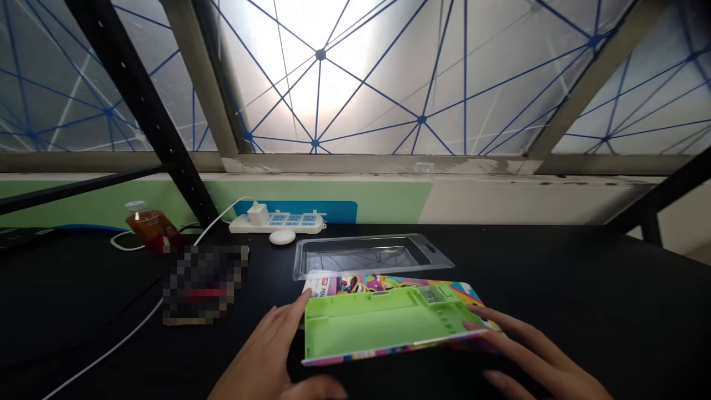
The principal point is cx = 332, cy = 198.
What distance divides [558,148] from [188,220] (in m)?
1.112

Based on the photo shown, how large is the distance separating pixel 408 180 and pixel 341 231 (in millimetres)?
252

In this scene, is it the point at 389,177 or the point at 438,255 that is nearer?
the point at 438,255

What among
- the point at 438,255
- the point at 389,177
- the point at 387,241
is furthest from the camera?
the point at 389,177

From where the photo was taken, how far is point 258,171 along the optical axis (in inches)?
19.47

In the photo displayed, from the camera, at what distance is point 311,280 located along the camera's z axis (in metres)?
0.317

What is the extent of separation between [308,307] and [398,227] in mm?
372

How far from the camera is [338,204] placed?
49.2 centimetres

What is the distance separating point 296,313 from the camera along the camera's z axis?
0.680ft

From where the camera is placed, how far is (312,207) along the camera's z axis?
1.634ft

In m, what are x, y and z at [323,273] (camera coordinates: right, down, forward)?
(-0.017, 0.189, 0.331)

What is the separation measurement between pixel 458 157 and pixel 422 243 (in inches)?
13.04

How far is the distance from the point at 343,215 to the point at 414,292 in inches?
11.06

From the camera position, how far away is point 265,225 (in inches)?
17.58

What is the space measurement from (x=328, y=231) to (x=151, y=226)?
16.21 inches

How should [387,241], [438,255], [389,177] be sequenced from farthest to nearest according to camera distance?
[389,177] > [387,241] > [438,255]

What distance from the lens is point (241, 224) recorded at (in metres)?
0.448

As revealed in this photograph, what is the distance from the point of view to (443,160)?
481mm

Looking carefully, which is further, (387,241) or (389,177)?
(389,177)

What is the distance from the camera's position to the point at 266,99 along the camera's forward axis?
1.298 feet

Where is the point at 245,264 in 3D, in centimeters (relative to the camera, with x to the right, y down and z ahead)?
(-18.4, 18.5, 37.0)

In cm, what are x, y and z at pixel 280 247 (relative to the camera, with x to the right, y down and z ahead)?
(-12.4, 15.6, 41.7)
